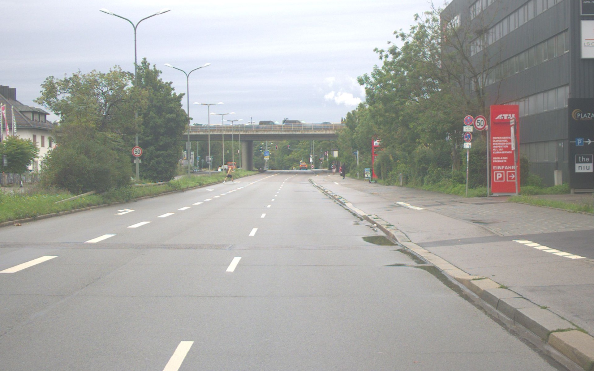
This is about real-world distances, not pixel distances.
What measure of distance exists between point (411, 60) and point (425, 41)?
6.26 feet

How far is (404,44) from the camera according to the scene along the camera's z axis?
56.2 metres

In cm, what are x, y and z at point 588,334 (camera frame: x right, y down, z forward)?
(248, 129, 897)

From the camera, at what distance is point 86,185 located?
138 ft

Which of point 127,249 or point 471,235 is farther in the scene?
point 471,235

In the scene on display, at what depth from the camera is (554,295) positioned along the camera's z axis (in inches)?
451

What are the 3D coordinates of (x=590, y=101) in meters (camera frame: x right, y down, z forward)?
(11.56, -3.10, 41.45)

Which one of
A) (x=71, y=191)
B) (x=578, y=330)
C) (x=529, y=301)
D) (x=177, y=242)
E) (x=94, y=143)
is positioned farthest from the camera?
(x=94, y=143)

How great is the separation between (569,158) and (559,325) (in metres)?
35.7

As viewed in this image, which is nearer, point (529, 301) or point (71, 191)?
point (529, 301)

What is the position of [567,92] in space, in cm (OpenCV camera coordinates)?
(1137, -370, 4427)

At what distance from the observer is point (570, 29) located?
43.2m

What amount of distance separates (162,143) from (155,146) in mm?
1750

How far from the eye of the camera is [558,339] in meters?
9.03

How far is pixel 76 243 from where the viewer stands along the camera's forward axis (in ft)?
68.8

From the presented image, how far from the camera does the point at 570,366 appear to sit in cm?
826

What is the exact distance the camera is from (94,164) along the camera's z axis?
41526mm

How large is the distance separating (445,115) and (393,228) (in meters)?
27.9

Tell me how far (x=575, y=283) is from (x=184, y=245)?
978 centimetres

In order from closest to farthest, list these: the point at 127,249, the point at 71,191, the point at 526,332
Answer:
1. the point at 526,332
2. the point at 127,249
3. the point at 71,191

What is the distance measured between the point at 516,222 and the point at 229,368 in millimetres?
17502

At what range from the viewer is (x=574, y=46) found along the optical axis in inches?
1682

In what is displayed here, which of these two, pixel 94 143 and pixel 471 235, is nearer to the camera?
pixel 471 235
